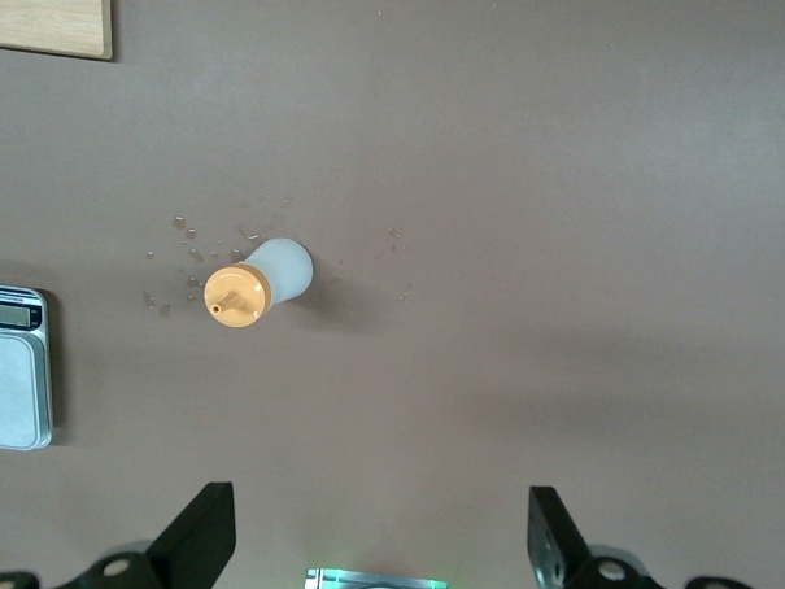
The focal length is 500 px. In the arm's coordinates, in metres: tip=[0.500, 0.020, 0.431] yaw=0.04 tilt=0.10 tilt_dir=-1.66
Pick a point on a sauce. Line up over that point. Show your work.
Sauce: pixel (260, 283)
Going straight down, the gripper lands at: (410, 284)
Offset right in the image ≈ -0.124 m
Offset up in the image ≈ 0.028 m
Image right, in the arm's axes = (cos(yaw), sin(yaw)) = (cos(0.04), sin(0.04)) = (0.999, 0.040)
Image up, in the arm's axes = (-sin(yaw), cos(yaw)) = (-0.040, 0.999)
Move = offset right × image right + offset up × image up = -0.124 × (0.999, 0.040) + 0.028 × (-0.040, 0.999) = (-0.125, 0.023) m
Goal = tip + move = (0.500, 0.020) + (-0.125, 0.023) = (0.375, 0.043) m
Length of the move = √((-0.125)² + 0.023²) = 0.127 m
Lined up before moving (within 0.02 m)? 0.127 ≥ 0.02, so no
